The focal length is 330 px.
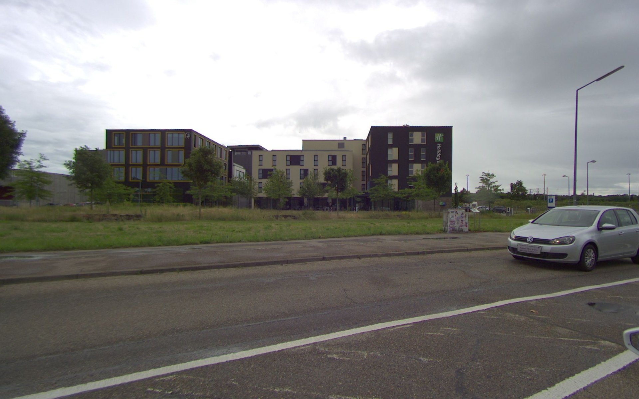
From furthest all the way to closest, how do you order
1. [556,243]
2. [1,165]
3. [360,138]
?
[360,138] > [1,165] > [556,243]

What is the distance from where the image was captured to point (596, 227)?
26.0 ft

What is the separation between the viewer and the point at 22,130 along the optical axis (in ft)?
68.4

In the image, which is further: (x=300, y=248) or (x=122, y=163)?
(x=122, y=163)

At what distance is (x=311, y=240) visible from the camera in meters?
10.3

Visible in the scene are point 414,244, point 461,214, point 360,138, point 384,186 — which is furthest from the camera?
point 360,138

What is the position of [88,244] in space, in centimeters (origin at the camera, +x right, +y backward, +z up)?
(-649, -909, -113)

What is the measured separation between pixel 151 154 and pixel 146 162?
1901 mm

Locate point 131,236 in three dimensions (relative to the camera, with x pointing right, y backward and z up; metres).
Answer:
(-6.08, -10.44, -1.05)

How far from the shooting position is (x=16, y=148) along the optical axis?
1983 centimetres

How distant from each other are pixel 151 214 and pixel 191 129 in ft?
164

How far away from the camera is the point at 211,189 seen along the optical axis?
147 feet

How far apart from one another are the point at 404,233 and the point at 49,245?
1141 centimetres

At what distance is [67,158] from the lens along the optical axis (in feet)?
102

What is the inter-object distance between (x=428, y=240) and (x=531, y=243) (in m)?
2.87

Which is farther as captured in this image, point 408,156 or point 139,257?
point 408,156

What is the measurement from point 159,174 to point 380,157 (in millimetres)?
44915

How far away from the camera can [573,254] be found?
7.50 meters

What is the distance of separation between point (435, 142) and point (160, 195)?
52678 millimetres

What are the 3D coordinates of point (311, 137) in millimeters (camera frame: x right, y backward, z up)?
(-2413, -77980, 14776)

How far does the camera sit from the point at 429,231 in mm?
13725

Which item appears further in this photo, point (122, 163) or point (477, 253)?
point (122, 163)

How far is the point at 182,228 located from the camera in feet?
44.6
